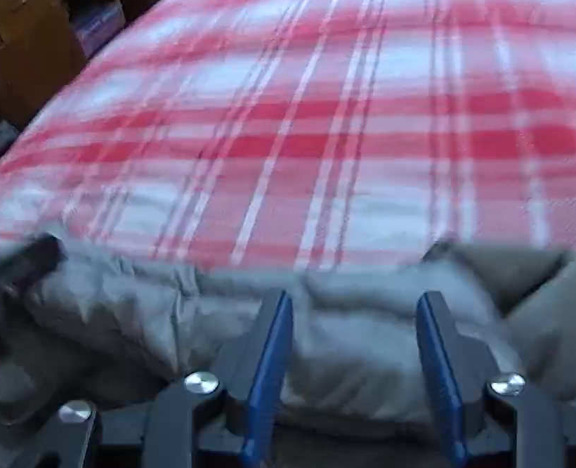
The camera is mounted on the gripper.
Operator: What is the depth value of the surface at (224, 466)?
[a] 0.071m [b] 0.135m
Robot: a
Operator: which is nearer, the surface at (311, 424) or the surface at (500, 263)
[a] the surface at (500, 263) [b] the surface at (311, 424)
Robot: b
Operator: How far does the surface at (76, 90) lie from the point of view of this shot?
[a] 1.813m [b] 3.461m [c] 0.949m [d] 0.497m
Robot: d
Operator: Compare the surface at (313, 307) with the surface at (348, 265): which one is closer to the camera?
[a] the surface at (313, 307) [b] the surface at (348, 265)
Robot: a
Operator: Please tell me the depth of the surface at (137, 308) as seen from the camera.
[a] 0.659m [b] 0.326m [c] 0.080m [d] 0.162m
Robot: d
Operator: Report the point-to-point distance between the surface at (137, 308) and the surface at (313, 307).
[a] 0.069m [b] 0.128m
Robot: a
